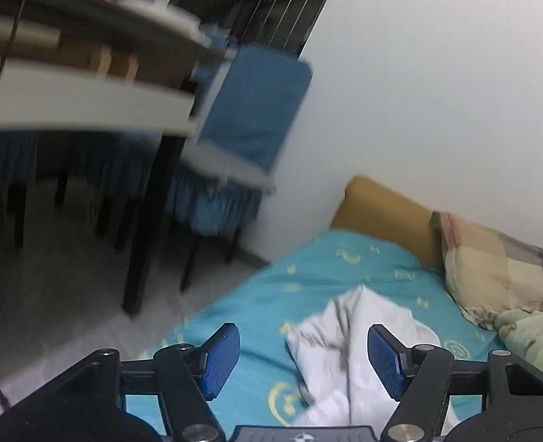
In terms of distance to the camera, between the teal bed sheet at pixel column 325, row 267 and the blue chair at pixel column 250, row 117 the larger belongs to the blue chair.
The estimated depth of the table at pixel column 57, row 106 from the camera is 44.0 cm.
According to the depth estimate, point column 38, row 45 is 43.5 cm from the camera.
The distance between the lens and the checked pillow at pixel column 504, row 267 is 95.0 cm.
